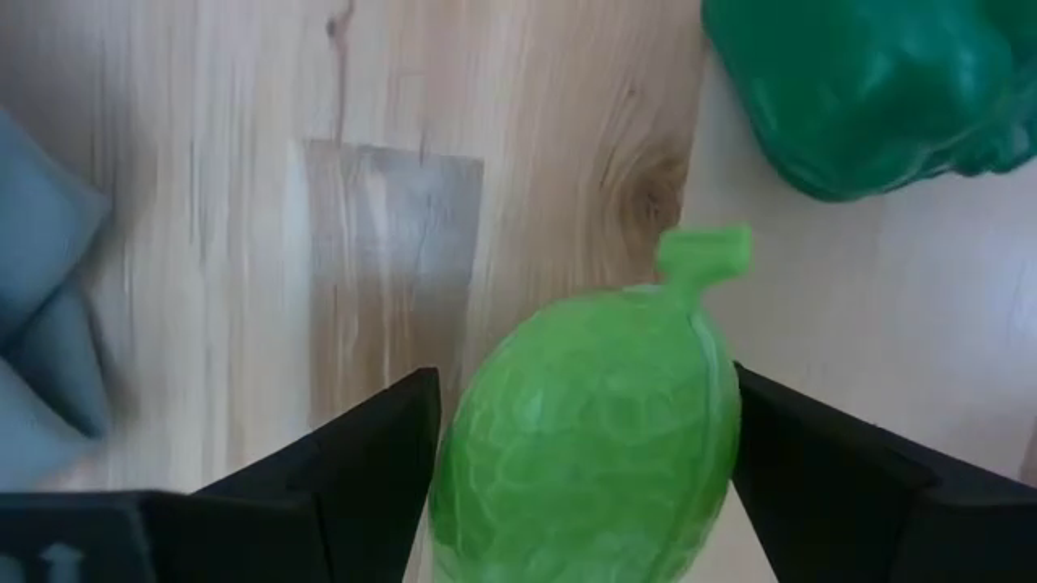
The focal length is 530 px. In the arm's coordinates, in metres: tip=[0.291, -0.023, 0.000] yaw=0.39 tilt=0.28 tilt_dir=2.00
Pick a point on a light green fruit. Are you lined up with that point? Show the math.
Light green fruit: pixel (592, 442)
Where the gripper would land: (572, 388)
Gap right in the picture ≈ 0.001 m
Gap up in the picture ≈ -0.001 m
Picture right, in the arm's axes = (cos(yaw), sin(yaw)) = (cos(0.39), sin(0.39)) = (0.925, 0.380)
Picture up, in the arm's axes = (-sin(yaw), cos(yaw)) = (-0.380, 0.925)
Move = gap right * picture right + gap up * picture up = 0.001 * (0.925, 0.380) + (-0.001) * (-0.380, 0.925) = (0.001, -0.001) m
Target = tip + move = (0.291, -0.023) + (0.001, -0.001) = (0.292, -0.024) m
Length of the move = sqrt(0.001^2 + (-0.001)^2) = 0.001 m
Lined up (within 0.02 m)? 0.001 < 0.02, so yes
